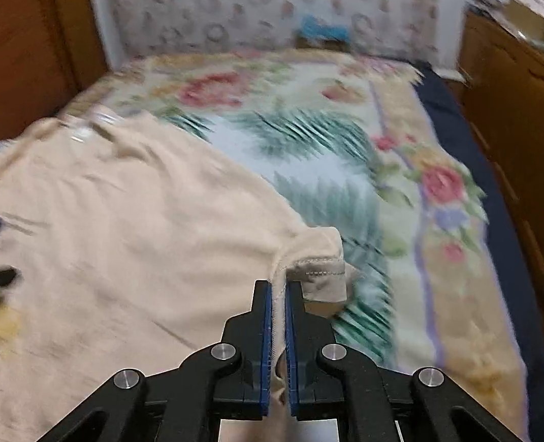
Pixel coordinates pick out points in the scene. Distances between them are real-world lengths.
Operator: need distance pixel x=40, y=85 to pixel x=344, y=95
Reply in plain English.
Robot: Estimated: 117.6 centimeters.
Operator: How far would I have to move to get from pixel x=257, y=61 to pixel x=353, y=155 in a straight line? Reply in plain English.
Robot: About 106.7 centimeters apart.
Operator: depth check: pixel x=257, y=61 vs pixel x=192, y=191, which is farther
Reply in plain English.
Robot: Probably pixel x=257, y=61.
Operator: the depth at pixel x=353, y=155? Reply in plain English.
Robot: About 29.9 centimeters.
Operator: does pixel x=183, y=395 exceed 3 centimeters in distance from the camera
Robot: yep
Operator: Find the depth of pixel x=344, y=95. Reply in plain English.
Robot: Roughly 93.3 centimeters from the viewpoint.
